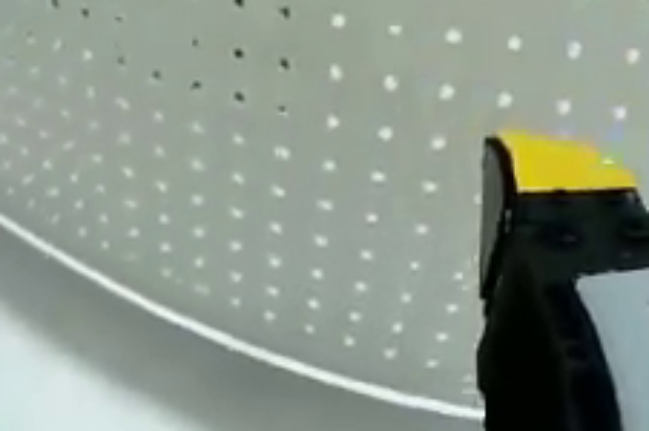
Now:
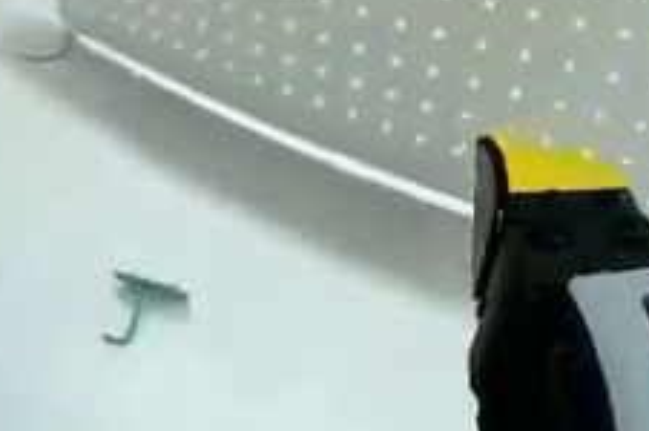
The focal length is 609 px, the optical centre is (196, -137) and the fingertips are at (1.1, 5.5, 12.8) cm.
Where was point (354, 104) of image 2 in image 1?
[236, 267]
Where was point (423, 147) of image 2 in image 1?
[317, 313]
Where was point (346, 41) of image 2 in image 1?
[222, 205]
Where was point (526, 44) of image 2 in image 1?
[423, 218]
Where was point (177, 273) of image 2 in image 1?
out of view
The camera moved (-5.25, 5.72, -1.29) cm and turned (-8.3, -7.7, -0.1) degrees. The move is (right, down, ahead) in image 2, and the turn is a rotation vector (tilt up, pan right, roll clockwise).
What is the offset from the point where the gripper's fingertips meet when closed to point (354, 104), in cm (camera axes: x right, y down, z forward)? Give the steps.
Match in image 1: (236, 267)
Lens distortion: too large to triangulate
Depth by eye: about 35.9 cm
Right of the camera: about 10.2 cm
Down from the camera: about 15.4 cm
Offset = (right, down, depth) - fingertips = (10.2, 15.4, 35.9) - (1.1, 5.5, 12.8) = (9.1, 9.9, 23.1) cm
Is that point where the fingertips would close? no
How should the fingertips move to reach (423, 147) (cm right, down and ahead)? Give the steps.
Match in image 1: (317, 313)
Lens distortion: too large to triangulate
Depth by eye: about 32.8 cm
Right of the camera: about 14.1 cm
Down from the camera: about 17.6 cm
Offset = (right, down, depth) - fingertips = (14.1, 17.6, 32.8) - (1.1, 5.5, 12.8) = (13.0, 12.1, 20.0) cm
Is that point where the fingertips would close? no
